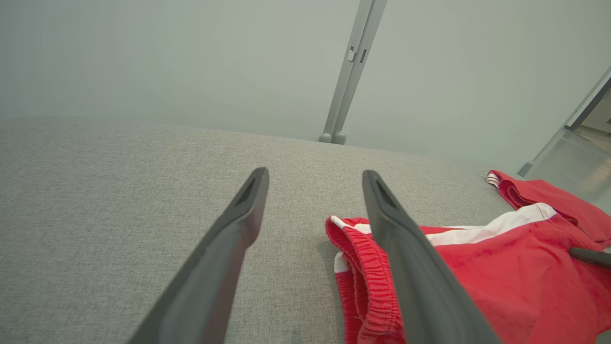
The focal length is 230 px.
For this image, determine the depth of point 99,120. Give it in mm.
It's roughly 339 millimeters from the lens.
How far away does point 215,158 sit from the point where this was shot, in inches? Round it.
Estimated at 12 inches.
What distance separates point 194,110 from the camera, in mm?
The depth is 638 millimeters.
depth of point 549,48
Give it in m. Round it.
Somewhere near 0.69 meters.
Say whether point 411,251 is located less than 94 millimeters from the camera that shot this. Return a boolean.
true
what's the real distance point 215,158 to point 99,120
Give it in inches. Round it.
Approximately 8 inches.
